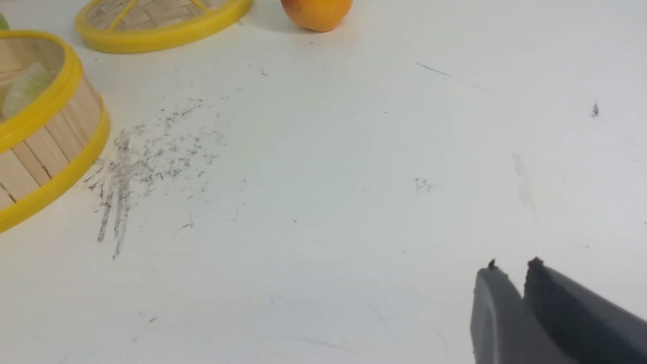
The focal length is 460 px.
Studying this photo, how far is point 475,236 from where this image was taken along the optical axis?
0.896 feet

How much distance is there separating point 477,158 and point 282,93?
0.189m

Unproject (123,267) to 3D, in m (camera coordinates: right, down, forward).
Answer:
(-0.134, 0.049, 0.293)

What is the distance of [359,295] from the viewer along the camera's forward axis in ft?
0.834

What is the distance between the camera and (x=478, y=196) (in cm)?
29.6

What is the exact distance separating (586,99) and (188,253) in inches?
12.30

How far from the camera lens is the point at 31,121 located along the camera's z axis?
320 millimetres

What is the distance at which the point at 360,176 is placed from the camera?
324 mm

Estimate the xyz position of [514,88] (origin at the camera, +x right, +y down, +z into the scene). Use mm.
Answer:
(148, -83, 376)

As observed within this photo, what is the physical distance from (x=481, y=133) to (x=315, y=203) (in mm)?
136

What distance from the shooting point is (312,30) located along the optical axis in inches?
19.34

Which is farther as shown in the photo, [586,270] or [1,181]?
[1,181]

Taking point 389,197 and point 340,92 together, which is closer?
point 389,197

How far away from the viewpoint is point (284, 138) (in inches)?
14.56

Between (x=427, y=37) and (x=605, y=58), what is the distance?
0.159m

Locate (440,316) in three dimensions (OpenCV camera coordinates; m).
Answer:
(0.055, 0.065, 0.239)

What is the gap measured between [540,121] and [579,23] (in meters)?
0.166

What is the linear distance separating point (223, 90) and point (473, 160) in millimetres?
244

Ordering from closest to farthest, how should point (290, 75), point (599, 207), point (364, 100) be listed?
point (599, 207) < point (364, 100) < point (290, 75)

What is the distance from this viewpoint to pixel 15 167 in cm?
32.0

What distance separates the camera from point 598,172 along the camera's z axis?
0.297m

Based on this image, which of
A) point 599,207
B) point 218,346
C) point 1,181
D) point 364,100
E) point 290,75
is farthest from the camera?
point 290,75

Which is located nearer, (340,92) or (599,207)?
(599,207)
